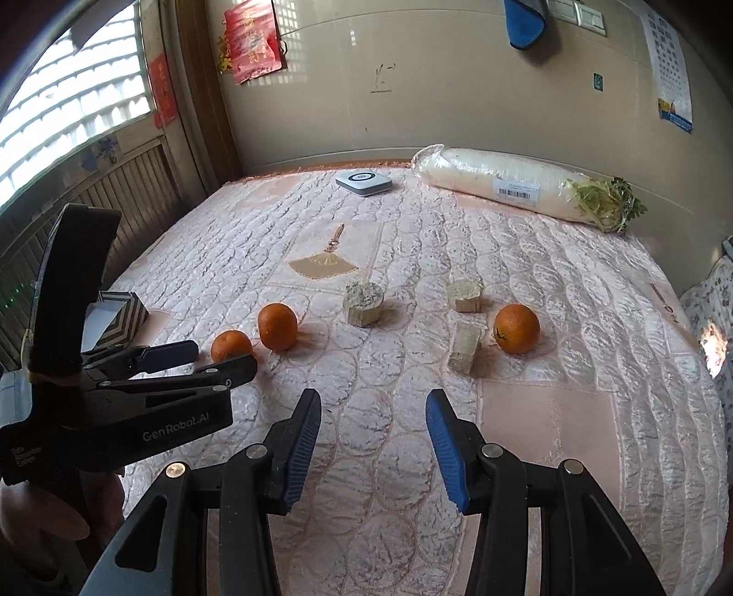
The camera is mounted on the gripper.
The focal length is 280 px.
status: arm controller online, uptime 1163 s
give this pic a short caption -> gripper over a quilted bed
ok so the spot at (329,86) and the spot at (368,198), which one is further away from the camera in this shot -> the spot at (329,86)
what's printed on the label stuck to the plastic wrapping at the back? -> a barcode
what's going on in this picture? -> black gripper jaws point out over a pale quilted bedspread with some orange fruit, small greyish chunks and a long plastic-wrapped vegetable on it.
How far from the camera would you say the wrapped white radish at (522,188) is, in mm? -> 283 mm
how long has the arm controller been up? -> it's been up for 1163 s.
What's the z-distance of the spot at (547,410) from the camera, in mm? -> 143 mm
